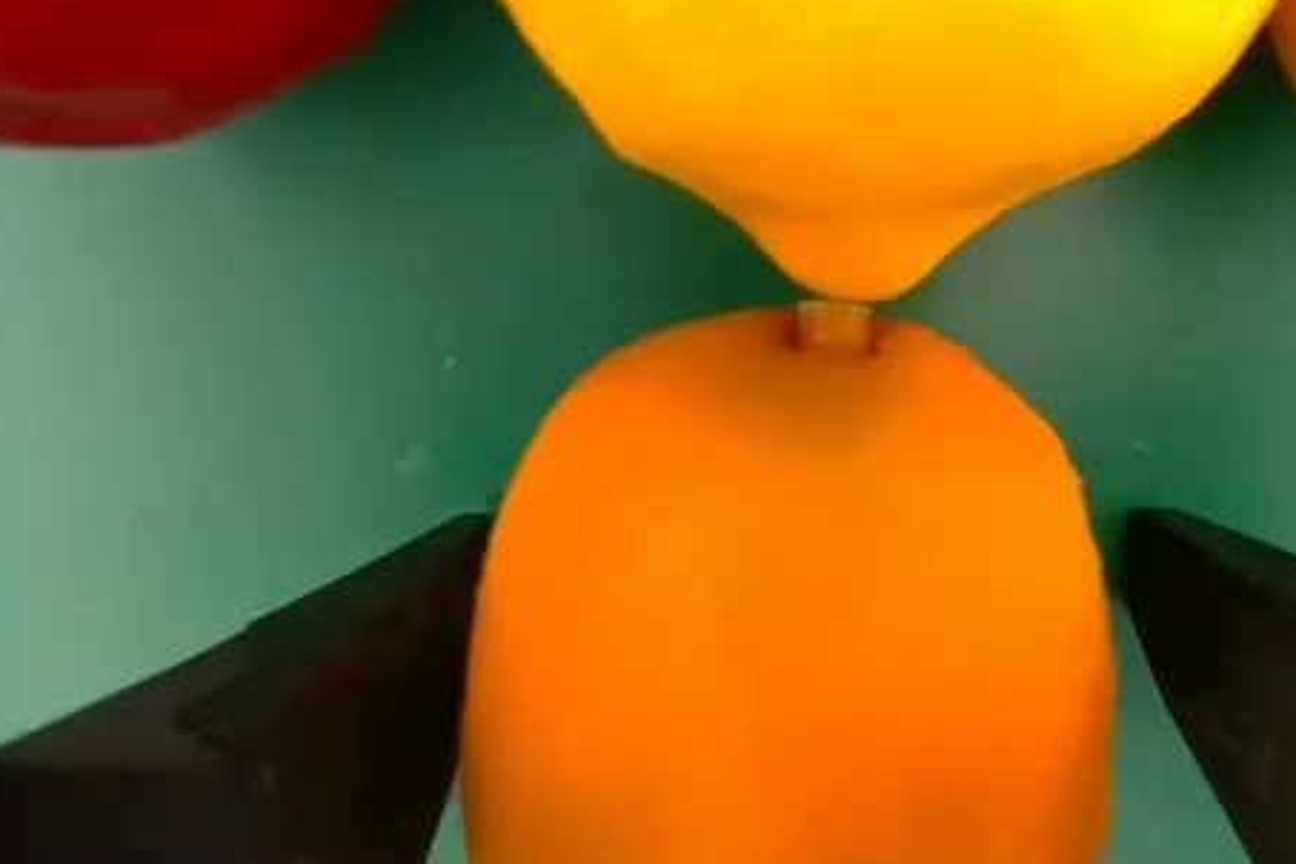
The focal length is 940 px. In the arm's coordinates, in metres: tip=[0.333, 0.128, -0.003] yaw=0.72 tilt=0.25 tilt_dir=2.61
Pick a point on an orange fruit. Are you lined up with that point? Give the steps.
Orange fruit: pixel (785, 636)
Going straight down, the gripper lands at: (803, 564)
Offset right in the image ≈ -0.002 m
Offset up in the image ≈ 0.006 m (as if seen from straight overhead; perspective puts the point's pixel below the landing spot)
Image right, in the arm's axes = (cos(yaw), sin(yaw)) = (cos(0.72), sin(0.72)) = (0.752, 0.659)
Image up, in the arm's axes = (-sin(yaw), cos(yaw)) = (-0.659, 0.752)
Move = offset right × image right + offset up × image up = -0.002 × (0.752, 0.659) + 0.006 × (-0.659, 0.752) = (-0.005, 0.003) m
New position = tip + move = (0.333, 0.128) + (-0.005, 0.003) = (0.328, 0.131) m
Distance to move = √((-0.005)² + 0.003²) = 0.006 m
Lined up (within 0.02 m)? 0.006 < 0.02, so yes
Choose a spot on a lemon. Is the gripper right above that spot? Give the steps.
Lemon: pixel (874, 32)
Going straight down, the gripper lands at: (803, 564)
Offset right in the image ≈ 0.003 m
Offset up in the image ≈ 0.048 m
Image right, in the arm's axes = (cos(yaw), sin(yaw)) = (cos(0.72), sin(0.72)) = (0.752, 0.659)
Image up, in the arm's axes = (-sin(yaw), cos(yaw)) = (-0.659, 0.752)
Move = offset right × image right + offset up × image up = 0.003 × (0.752, 0.659) + 0.048 × (-0.659, 0.752) = (-0.029, 0.038) m
New position = tip + move = (0.333, 0.128) + (-0.029, 0.038) = (0.304, 0.166) m
Distance to move = √((-0.029)² + 0.038²) = 0.048 m
Lined up (within 0.02 m)? 0.048 ≥ 0.02, so no
